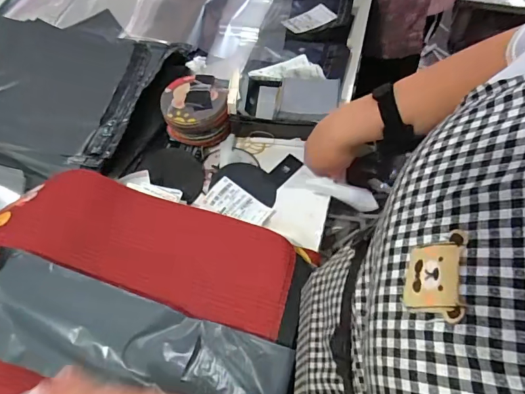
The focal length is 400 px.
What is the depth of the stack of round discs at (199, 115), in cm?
88.1
